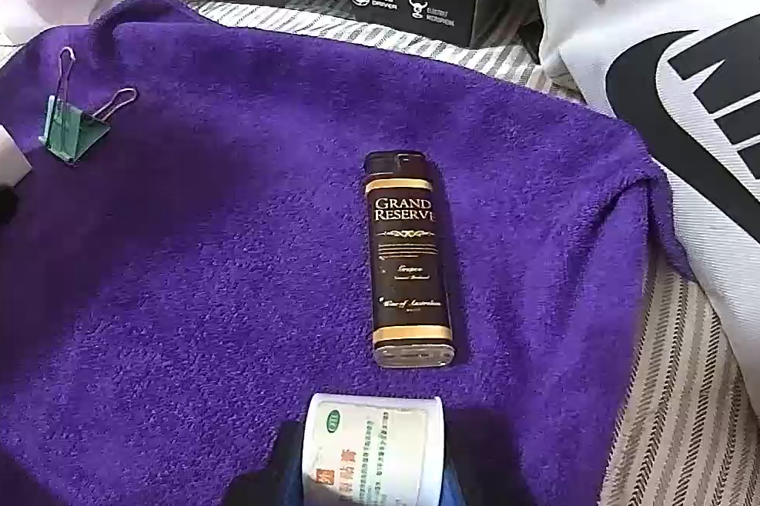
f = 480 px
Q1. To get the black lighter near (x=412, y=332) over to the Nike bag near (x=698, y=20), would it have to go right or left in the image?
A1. right

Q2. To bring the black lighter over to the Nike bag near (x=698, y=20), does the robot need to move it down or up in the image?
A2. up

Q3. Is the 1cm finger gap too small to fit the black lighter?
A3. yes

